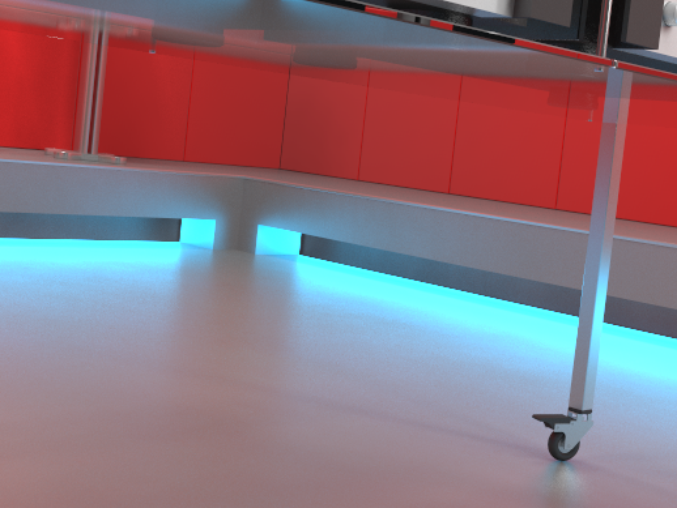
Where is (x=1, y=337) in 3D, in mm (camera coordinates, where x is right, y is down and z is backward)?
(-592, 146, -2095)

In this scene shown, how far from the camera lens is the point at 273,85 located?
16.2 feet

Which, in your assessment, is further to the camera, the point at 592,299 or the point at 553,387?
the point at 553,387

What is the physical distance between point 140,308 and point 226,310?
0.67ft

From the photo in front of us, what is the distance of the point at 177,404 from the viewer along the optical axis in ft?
5.69

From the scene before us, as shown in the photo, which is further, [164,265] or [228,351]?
[164,265]

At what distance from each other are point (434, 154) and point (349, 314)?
1704mm

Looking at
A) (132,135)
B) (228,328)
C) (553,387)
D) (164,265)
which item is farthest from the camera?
(132,135)

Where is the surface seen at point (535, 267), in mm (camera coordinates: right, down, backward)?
(515, 34, -3013)

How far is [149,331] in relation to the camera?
2298 mm

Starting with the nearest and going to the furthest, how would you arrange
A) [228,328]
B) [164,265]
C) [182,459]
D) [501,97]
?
[501,97], [182,459], [228,328], [164,265]

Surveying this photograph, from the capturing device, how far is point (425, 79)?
1.00 m

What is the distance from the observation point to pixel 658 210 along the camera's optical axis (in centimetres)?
365

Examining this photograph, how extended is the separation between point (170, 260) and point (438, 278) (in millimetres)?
806

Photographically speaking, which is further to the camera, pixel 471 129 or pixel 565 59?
pixel 471 129

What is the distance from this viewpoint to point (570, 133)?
3.90 m

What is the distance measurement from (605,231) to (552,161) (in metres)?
2.42

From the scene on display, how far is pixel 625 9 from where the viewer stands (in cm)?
71

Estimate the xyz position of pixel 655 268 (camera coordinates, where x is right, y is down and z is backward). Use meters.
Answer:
(0.76, 0.03, -2.75)

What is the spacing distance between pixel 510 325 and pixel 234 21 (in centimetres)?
227

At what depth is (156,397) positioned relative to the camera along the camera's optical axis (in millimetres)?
1762

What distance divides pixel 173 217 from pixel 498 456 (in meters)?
2.31

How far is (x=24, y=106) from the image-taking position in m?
4.22
